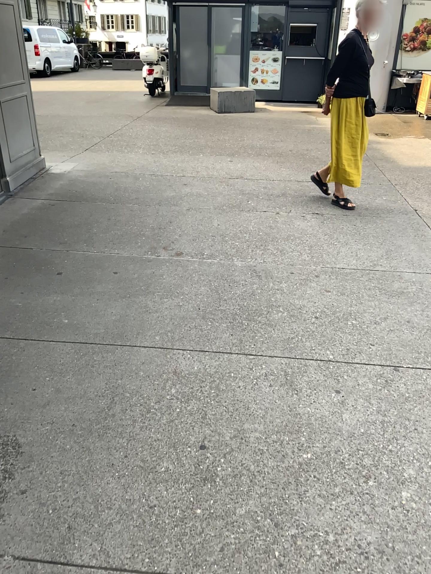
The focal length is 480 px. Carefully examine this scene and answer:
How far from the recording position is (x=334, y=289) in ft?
9.94

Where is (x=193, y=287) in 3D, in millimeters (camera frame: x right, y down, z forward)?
(-136, 40, 3031)

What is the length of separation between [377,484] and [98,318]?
5.41 ft

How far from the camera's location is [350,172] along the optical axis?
4273 millimetres

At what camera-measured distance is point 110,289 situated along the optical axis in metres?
2.99

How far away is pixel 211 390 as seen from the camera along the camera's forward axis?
214cm

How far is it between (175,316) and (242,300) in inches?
17.2

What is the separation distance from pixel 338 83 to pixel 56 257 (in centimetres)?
271

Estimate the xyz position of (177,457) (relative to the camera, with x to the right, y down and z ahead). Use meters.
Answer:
(-0.14, 0.66, 1.78)

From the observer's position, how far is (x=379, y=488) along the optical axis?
1.67 m

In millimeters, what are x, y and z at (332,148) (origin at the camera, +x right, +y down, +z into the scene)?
(1048, -1184, 4266)

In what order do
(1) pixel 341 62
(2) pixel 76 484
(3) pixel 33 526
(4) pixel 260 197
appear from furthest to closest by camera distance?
(4) pixel 260 197 > (1) pixel 341 62 > (2) pixel 76 484 > (3) pixel 33 526

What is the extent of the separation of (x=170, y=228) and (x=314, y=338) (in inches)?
71.8

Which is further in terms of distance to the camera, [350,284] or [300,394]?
[350,284]

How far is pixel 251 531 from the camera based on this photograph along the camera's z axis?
152 centimetres

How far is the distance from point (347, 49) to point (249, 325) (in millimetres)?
2658

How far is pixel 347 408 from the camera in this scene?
6.69 feet

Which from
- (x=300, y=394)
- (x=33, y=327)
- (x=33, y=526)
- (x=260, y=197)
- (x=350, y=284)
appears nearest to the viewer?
(x=33, y=526)

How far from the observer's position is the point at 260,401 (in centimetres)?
208

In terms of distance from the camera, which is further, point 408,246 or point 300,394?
point 408,246

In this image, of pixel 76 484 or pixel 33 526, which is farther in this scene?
pixel 76 484

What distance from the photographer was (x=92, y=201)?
4516 millimetres

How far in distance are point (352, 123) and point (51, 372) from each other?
3.25 metres
